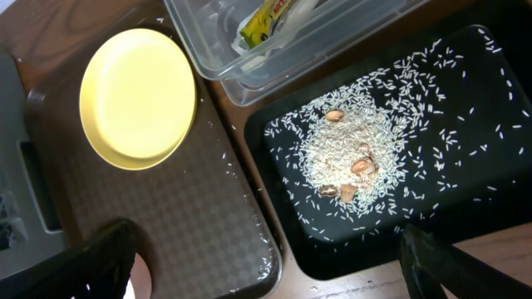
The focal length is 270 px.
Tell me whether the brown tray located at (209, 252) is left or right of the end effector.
left
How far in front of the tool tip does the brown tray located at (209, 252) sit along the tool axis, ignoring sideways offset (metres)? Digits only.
0.184
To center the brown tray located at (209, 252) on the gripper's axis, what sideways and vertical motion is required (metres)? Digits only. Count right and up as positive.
[-0.070, -0.193]
